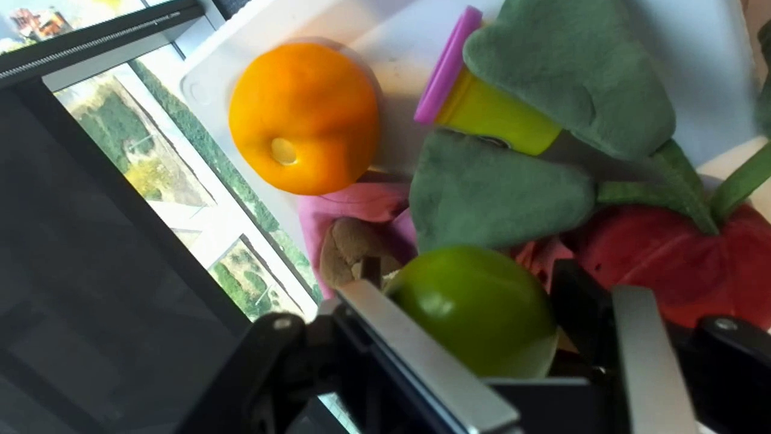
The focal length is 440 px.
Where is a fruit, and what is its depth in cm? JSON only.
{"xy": [303, 103], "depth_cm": 20.6}
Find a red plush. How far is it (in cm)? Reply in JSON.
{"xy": [641, 246], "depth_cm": 17.2}
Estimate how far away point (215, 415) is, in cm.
7.8
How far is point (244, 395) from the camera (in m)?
0.084
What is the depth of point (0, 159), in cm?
80.2
